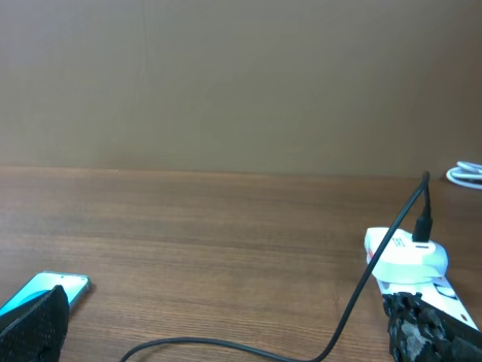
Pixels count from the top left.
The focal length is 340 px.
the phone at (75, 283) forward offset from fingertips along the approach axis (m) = 0.208
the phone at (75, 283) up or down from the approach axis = down
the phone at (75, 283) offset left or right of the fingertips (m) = left 0.167
